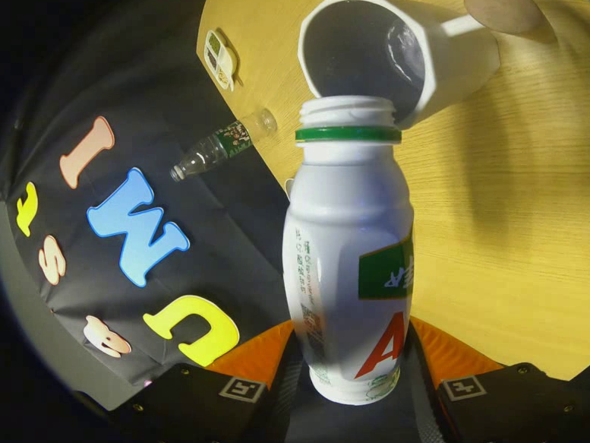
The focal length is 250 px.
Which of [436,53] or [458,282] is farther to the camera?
[458,282]

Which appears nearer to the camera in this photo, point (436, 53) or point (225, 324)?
point (436, 53)

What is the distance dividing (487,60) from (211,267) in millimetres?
826

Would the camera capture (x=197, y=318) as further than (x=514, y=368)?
Yes

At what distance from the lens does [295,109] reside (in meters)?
0.371

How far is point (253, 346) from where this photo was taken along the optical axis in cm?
11.2

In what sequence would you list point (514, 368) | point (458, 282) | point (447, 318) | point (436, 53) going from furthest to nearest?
point (447, 318) > point (458, 282) > point (436, 53) > point (514, 368)

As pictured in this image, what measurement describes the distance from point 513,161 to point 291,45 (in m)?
0.320

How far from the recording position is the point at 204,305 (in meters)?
0.757

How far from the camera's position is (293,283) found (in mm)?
100

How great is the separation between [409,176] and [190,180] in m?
0.662

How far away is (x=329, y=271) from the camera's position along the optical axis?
0.085 meters

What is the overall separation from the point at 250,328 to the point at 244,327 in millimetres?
24

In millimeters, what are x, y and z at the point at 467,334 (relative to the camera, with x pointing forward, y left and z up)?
(391, -356, -291)

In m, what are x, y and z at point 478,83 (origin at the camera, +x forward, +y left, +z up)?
(0.114, -0.121, 0.117)

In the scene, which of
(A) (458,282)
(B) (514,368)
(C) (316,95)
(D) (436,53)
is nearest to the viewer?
(B) (514,368)

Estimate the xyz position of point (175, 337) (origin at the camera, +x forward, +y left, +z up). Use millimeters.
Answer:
(741, 472, -465)

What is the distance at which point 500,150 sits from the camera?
161 millimetres

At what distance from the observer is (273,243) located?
786 millimetres

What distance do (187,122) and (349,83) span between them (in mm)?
749

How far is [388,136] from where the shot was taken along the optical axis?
0.258 feet

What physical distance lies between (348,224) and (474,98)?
0.638 feet

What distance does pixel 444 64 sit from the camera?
0.249 ft
